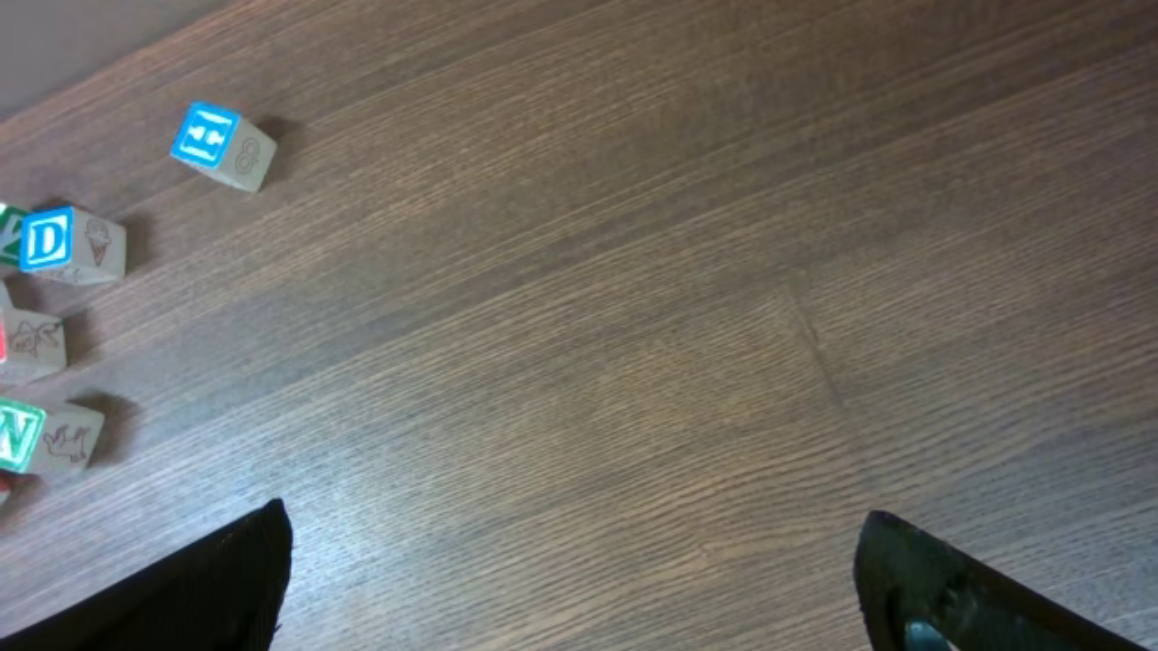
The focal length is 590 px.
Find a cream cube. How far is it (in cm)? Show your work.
Location: (49, 434)
Opposite edges: (46, 475), (52, 408)
Apparent span = sqrt((52 - 46)^2 + (475 - 408)^2) = 67 px
Actual span: about 3.2 cm
Distance = focal length * actual span / apparent span = 590 * 3.2 / 67 = 28.2 cm
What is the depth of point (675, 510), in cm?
24.9
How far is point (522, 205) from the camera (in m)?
0.289
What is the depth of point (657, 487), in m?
0.252
